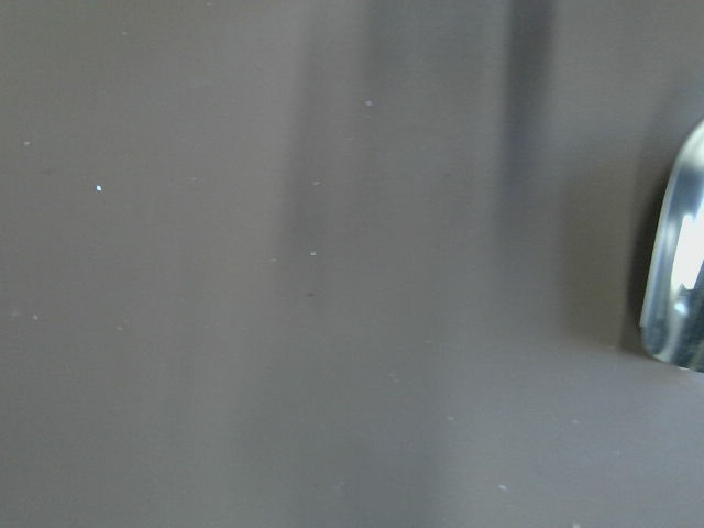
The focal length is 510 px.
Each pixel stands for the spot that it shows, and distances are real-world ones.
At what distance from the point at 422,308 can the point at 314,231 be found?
0.261ft

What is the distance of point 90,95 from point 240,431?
0.778ft

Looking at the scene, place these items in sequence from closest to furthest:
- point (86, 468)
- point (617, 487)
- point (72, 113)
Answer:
point (617, 487) → point (86, 468) → point (72, 113)

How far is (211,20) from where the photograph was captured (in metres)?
0.326

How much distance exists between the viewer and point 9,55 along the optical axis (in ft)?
1.125

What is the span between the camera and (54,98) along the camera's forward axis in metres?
0.336

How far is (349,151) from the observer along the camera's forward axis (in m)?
0.308

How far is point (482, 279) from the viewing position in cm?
29.3

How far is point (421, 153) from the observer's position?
0.993 ft

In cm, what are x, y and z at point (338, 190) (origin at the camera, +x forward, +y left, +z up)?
(30.7, 0.9, 4.3)

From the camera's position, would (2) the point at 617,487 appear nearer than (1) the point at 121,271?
Yes

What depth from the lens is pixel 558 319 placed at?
0.286 meters

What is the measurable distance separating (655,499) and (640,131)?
203 mm

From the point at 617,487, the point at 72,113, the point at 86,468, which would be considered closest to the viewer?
the point at 617,487

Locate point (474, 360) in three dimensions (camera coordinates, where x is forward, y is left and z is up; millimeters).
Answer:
(290, -69, -56)

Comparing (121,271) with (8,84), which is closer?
(121,271)

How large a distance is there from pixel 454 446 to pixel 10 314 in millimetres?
290

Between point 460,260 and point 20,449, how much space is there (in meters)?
0.298

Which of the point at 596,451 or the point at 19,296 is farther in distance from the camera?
the point at 19,296

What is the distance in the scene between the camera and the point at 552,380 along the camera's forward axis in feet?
0.931

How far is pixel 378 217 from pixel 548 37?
0.145 m

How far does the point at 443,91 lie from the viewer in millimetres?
304

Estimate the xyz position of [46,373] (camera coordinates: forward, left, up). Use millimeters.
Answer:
(321, 194, -70)
